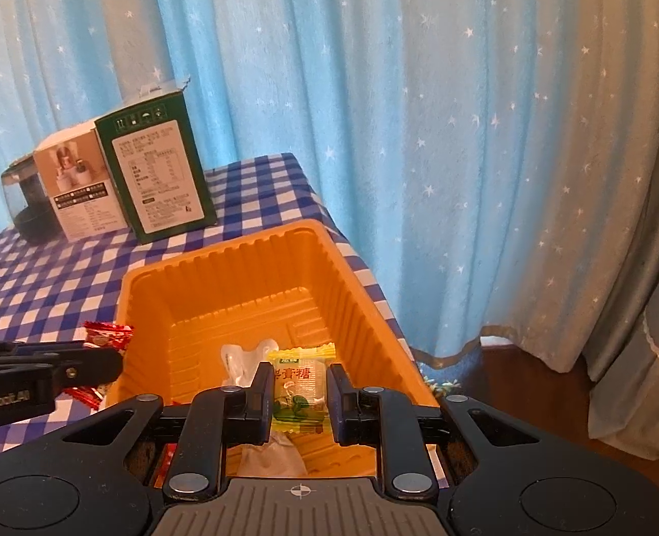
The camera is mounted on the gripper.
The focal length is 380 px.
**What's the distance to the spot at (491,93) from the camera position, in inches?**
26.5 in or so.

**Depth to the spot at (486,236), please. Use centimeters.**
It's roughly 89.1 cm from the lens.

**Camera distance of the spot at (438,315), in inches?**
Its depth is about 39.9 in.

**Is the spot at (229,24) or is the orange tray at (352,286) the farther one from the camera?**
Looks like the spot at (229,24).

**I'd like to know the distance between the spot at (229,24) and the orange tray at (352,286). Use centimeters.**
Somewhere around 58.6 cm.

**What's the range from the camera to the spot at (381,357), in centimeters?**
25.4 cm from the camera.

